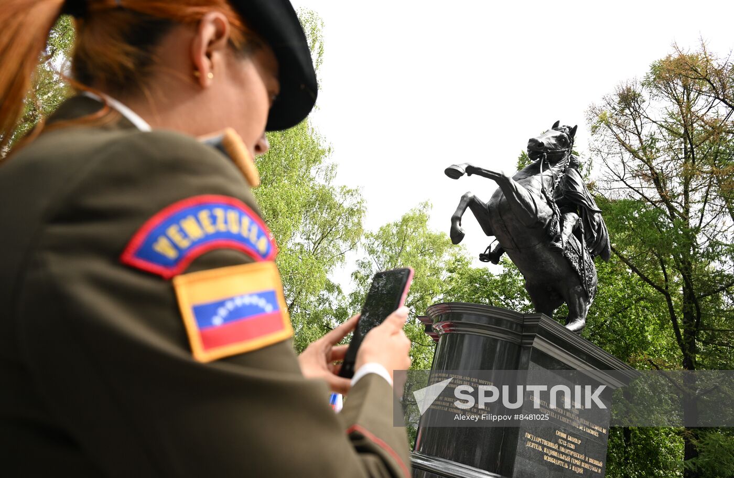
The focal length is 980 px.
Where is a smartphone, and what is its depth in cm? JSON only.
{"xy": [377, 310], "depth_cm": 116.8}
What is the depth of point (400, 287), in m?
1.169
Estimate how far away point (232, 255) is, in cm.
104.2
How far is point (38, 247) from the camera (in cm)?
102.6
